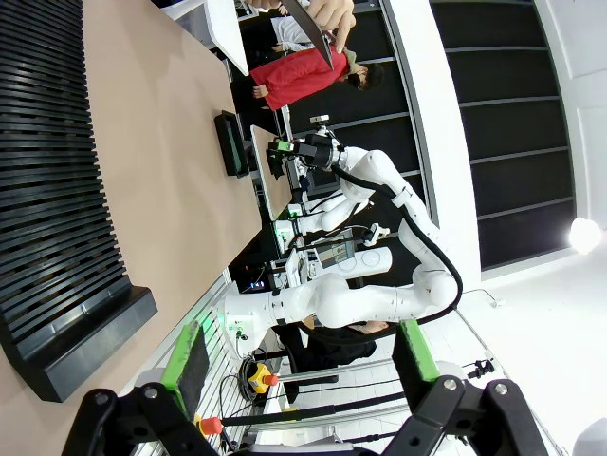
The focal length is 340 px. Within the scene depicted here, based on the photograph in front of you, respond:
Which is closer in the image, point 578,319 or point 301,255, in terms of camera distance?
point 301,255

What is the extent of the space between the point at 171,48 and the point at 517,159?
17.775 feet

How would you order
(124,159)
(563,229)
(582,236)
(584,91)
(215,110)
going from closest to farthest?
(124,159) < (215,110) < (582,236) < (584,91) < (563,229)

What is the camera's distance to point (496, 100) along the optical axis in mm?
4358

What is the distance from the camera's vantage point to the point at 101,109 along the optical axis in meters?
0.366

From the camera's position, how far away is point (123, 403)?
96 mm

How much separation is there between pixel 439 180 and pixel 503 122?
1.462 m

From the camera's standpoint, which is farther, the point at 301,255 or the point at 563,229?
the point at 563,229

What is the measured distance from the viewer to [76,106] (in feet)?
0.955

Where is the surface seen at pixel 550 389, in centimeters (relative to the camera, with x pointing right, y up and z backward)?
(234.9, -148.6, -241.4)

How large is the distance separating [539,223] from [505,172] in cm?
112.6

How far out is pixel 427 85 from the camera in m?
4.295

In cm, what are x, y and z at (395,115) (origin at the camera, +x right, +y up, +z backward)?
(133.5, 170.7, -468.4)

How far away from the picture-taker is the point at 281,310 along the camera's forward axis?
102.0cm

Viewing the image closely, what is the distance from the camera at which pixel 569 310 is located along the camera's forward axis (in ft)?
11.222

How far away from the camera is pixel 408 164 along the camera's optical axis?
4.873 metres

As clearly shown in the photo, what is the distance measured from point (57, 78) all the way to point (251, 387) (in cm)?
108.2

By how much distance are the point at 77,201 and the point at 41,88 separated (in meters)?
0.118

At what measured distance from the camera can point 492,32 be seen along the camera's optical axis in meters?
4.066

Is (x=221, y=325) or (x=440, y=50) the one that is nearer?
(x=221, y=325)

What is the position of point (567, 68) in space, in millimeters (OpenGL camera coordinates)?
(4187, 2596, -3815)

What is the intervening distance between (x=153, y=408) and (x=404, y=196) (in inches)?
37.08

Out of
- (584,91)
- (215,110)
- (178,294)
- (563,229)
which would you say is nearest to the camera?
(178,294)
